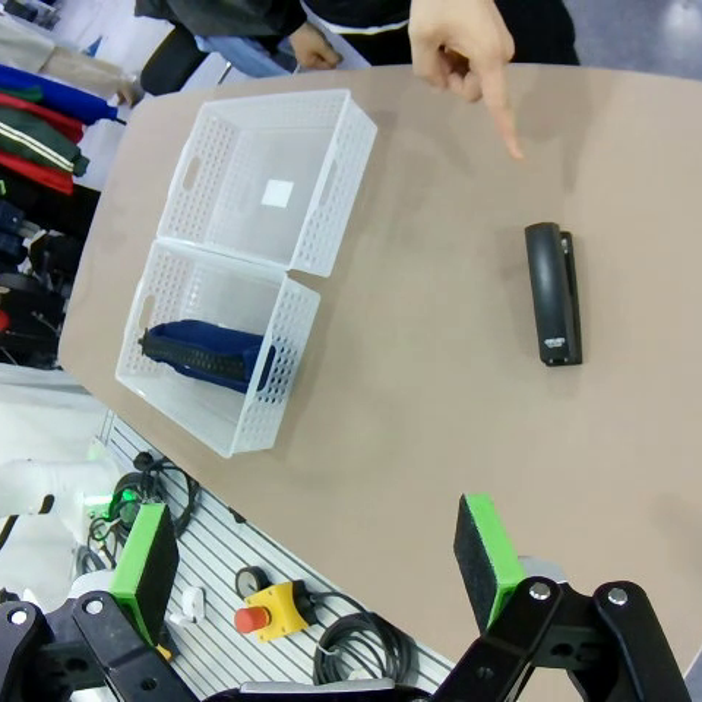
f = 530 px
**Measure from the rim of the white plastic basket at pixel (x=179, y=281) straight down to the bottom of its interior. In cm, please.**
about 7.1 centimeters

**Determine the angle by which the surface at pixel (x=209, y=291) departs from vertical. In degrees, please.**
about 88°

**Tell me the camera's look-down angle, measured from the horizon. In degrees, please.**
about 53°

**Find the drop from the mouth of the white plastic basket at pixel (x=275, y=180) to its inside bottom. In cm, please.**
about 7.2 centimeters

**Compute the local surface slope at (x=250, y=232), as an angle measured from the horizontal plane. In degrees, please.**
about 0°

